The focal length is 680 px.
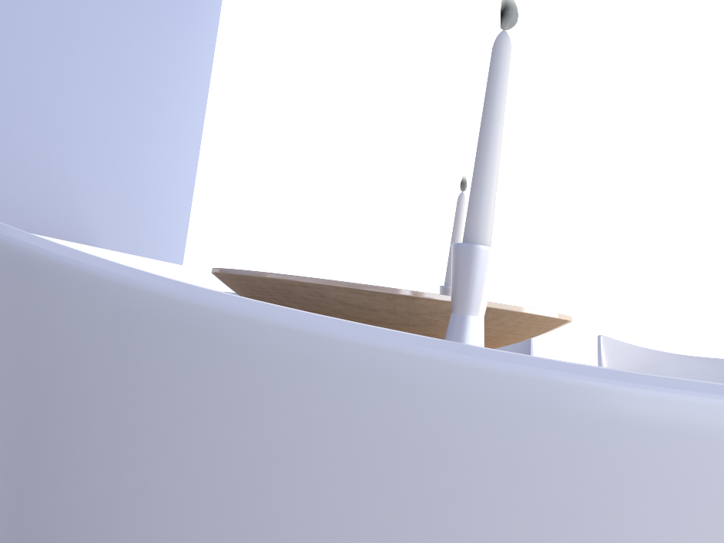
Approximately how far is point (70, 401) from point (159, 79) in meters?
3.13

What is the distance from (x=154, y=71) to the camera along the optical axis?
118 inches

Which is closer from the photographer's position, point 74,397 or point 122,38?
point 74,397

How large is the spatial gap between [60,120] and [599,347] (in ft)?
6.18

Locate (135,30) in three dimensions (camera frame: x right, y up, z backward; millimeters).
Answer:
(-922, 984, -2789)

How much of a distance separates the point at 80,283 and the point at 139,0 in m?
2.95

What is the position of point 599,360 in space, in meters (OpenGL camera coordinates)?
(0.55, -0.21, -1.59)

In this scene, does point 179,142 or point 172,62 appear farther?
point 179,142

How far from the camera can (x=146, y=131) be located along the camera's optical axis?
300 centimetres

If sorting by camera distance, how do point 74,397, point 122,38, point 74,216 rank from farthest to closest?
point 122,38, point 74,216, point 74,397

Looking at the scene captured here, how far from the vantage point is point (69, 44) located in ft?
7.66

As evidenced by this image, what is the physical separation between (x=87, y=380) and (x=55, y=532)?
49 mm

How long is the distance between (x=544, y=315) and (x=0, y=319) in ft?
2.16

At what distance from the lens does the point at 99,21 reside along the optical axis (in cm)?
251

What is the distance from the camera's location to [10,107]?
6.78 ft

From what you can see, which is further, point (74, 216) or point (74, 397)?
point (74, 216)

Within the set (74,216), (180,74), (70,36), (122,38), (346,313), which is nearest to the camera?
(346,313)

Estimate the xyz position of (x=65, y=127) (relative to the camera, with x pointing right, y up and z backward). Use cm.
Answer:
(-103, 50, -238)

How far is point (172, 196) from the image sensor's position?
133 inches

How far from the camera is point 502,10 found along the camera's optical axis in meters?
0.59

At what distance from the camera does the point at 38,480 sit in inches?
7.8

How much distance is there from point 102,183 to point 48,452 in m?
2.68

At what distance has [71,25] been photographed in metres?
2.33
